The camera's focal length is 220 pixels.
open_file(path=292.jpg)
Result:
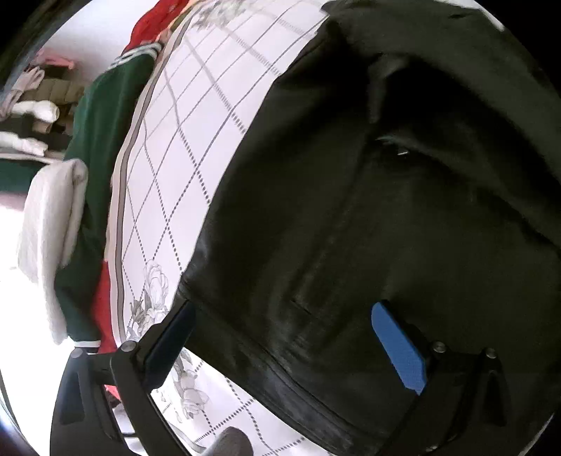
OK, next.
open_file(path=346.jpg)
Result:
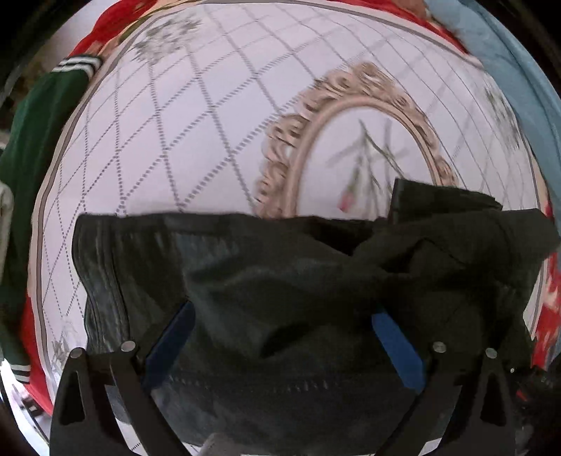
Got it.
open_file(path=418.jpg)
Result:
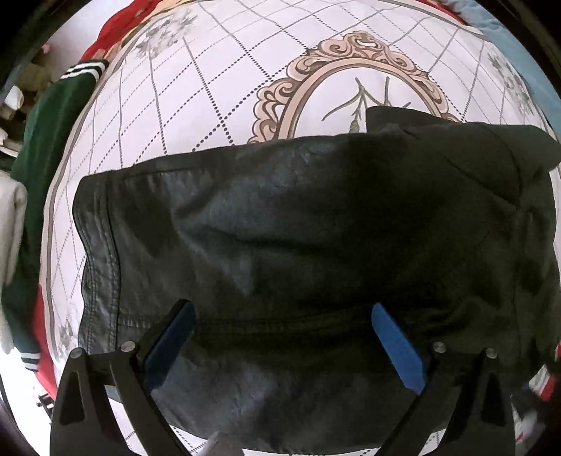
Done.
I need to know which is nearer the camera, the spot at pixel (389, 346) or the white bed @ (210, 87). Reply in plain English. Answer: The spot at pixel (389, 346).
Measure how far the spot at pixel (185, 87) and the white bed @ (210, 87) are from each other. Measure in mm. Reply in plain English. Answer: Estimated: 35 mm.
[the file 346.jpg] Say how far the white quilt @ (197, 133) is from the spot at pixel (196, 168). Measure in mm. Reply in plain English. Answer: Around 39 mm, point to point.
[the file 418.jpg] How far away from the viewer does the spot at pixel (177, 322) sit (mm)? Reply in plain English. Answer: Roughly 85 mm from the viewpoint.
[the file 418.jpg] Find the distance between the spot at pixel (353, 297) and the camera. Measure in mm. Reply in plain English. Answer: 105 mm, roughly.
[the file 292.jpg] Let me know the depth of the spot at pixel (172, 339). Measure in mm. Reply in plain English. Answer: It's about 78 mm away.
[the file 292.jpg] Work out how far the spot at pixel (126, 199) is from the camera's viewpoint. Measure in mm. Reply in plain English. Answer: Somewhere near 244 mm.
